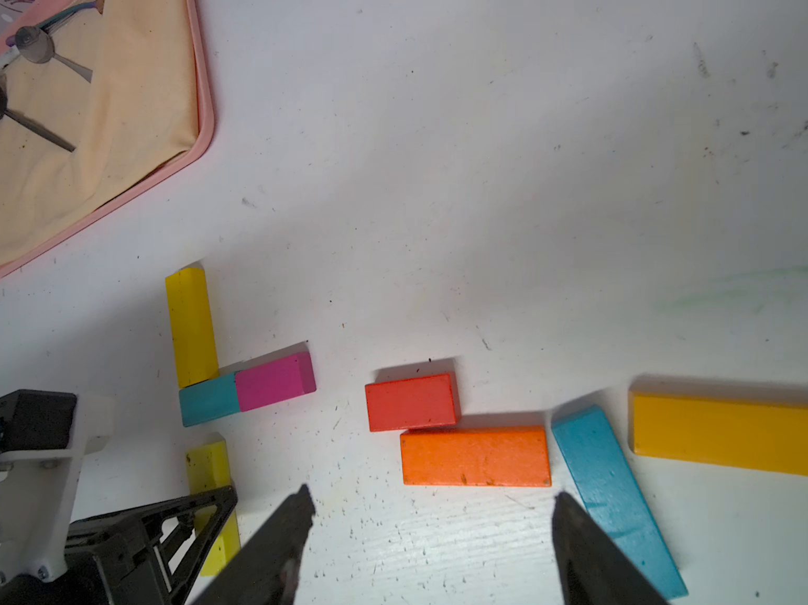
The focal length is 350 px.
(1) Length of the orange block at (476,456) (longest side)? Tell me briefly.
Solution: Looks like 3.5 inches.
(2) The red block at (410,402) — real length? Tell me briefly.
Solution: About 2.4 inches, I think.
(3) What distance is the orange block at (476,456) from the camera at? Tell me briefly.
Solution: Looks like 8.3 inches.
(4) Give me the depth of the long amber block at (746,437). Tell me briefly.
Solution: Roughly 6.7 inches.
